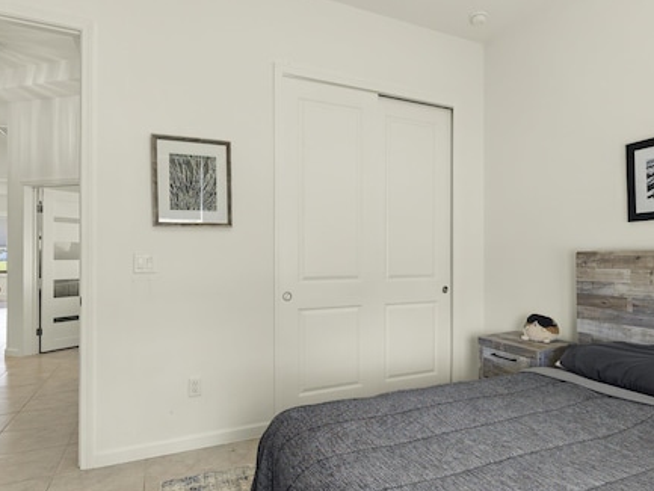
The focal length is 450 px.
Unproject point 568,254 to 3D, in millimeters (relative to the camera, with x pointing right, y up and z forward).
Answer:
(1562, -56, 2722)

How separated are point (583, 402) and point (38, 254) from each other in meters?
5.94

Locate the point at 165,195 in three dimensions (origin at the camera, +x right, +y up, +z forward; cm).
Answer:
(-90, 28, 271)

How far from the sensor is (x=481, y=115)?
3.55 meters

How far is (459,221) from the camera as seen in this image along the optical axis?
136 inches

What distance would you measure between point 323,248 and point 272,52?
1.29 m

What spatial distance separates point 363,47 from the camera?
318cm

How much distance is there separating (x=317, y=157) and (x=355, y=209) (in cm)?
43

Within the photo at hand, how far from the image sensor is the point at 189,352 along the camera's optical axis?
2732 mm

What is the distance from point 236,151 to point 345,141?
75 centimetres

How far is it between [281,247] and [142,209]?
81 cm

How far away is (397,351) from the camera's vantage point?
3.26m

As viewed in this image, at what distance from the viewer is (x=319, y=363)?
303 cm

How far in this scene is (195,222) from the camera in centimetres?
275

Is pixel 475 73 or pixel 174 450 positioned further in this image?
pixel 475 73

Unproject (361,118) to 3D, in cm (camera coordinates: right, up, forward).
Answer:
(26, 89, 319)

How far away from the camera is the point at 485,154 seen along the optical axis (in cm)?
352

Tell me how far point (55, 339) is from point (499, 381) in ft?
18.2

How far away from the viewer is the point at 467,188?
11.4 ft

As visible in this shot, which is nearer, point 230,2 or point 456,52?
point 230,2
